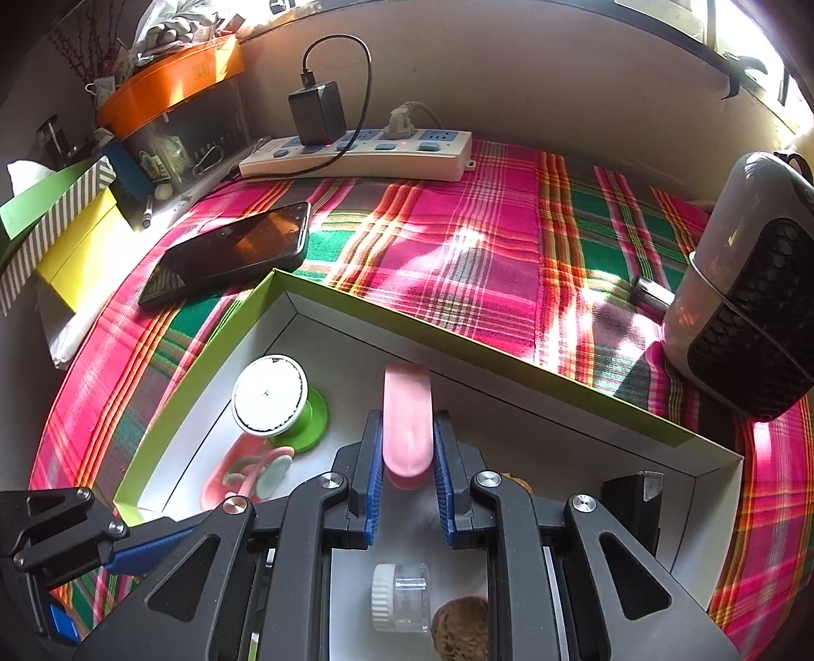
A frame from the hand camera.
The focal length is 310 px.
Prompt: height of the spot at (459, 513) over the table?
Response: 4.5 cm.

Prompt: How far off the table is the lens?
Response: 13.0 cm.

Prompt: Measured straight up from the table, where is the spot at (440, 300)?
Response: 0.0 cm.

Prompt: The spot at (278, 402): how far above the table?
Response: 3.3 cm.

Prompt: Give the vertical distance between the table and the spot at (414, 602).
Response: 2.6 cm.

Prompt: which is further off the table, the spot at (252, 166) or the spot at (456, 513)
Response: The spot at (456, 513).

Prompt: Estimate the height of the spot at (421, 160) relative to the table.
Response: 2.0 cm.

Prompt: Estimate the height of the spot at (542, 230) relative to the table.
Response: 0.0 cm.

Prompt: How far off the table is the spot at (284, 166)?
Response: 1.6 cm.

